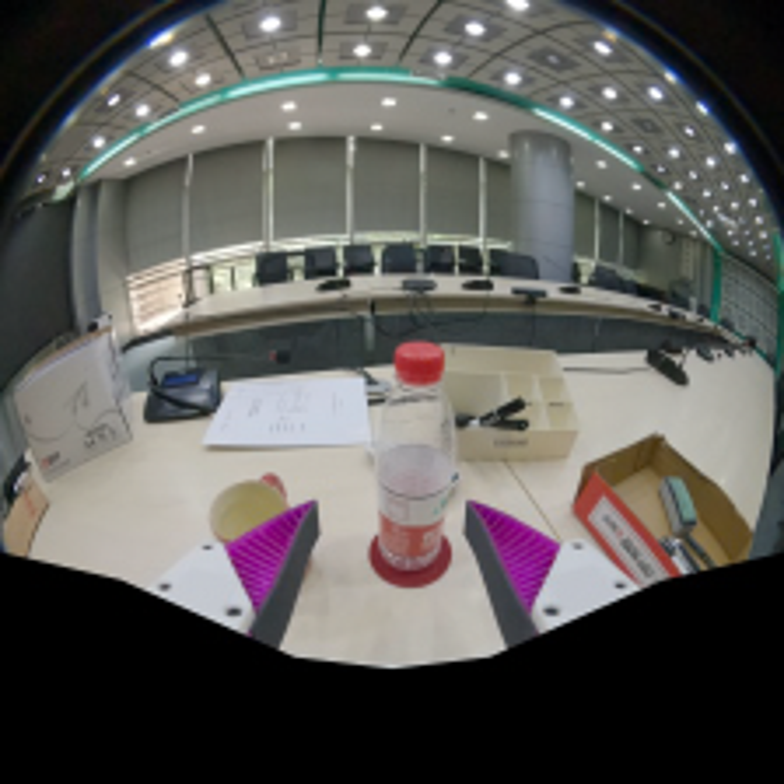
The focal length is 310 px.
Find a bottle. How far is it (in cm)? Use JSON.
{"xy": [414, 435], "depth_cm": 19.9}
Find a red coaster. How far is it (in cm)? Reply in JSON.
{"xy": [428, 575], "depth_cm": 27.2}
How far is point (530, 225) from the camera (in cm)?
361.4
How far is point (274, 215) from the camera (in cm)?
401.1
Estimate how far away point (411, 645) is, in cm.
20.2
